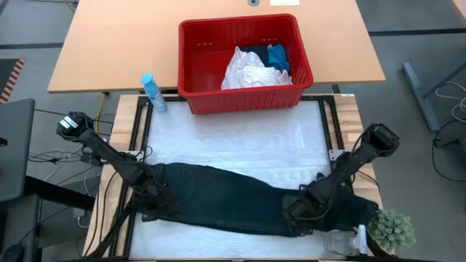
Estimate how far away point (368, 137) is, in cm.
65.9
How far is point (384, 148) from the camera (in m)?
0.671
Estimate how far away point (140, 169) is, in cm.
76.0
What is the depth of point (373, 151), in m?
0.634
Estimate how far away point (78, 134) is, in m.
0.731
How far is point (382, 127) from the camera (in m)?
0.671
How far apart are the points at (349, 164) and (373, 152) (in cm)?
7.0
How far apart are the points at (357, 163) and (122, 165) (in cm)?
70.8
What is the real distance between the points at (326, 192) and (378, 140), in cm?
21.3
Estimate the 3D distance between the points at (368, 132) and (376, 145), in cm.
6.1
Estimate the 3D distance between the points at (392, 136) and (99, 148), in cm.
86.4
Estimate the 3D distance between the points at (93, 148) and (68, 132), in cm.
9.6
